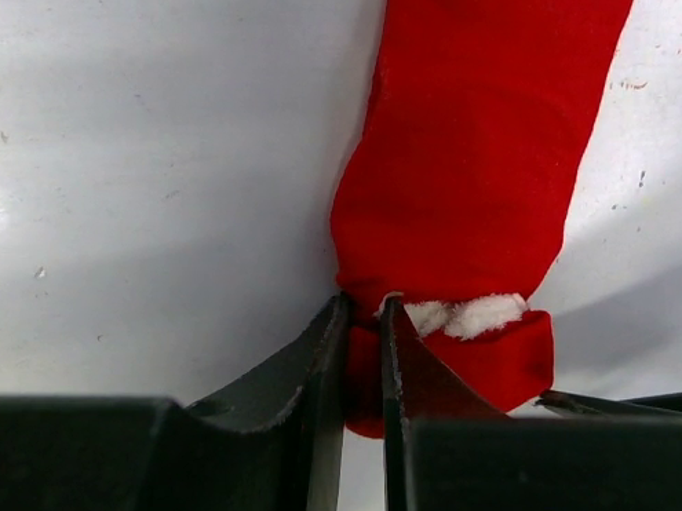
(1) After rotating the image 180 degrees, would the red socks at [500, 119] be shown higher than the white motif?
Solution: no
(2) Which half, top or bottom, does the white motif occupy after the frame is given a three-quarter turn anticlockwise?
Solution: bottom
(3) Sweeping sideways from the photo's centre, which direction gets you to the white motif before you hit the edge, left or right?
Solution: right
(4) If the image is revealed gradually from the bottom up, which of the red socks at [500, 119] or the white motif appears first?
Solution: the white motif
